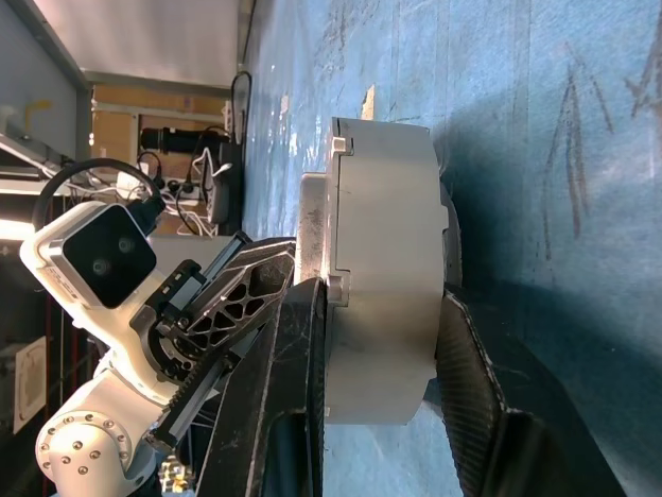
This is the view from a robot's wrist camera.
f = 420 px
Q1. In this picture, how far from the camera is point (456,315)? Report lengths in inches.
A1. 3.1 inches

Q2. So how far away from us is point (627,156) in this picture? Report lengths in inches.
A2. 3.1 inches

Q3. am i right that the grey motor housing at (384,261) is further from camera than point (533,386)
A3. yes

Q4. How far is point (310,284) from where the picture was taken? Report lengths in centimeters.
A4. 9.0 centimeters

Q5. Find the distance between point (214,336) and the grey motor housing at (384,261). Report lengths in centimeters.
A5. 10.5 centimeters

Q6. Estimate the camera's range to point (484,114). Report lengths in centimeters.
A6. 11.7 centimeters

